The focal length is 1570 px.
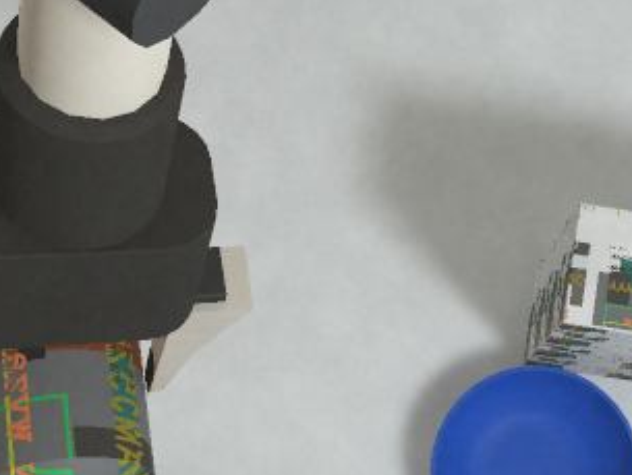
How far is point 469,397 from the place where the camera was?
937 mm

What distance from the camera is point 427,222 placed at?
3.248 feet

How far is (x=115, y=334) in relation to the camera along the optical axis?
552mm

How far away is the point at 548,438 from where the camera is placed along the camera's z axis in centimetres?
95.9

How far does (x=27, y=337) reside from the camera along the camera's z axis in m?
0.54

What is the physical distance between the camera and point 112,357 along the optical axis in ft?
2.06

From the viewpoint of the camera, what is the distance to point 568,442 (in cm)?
95.8
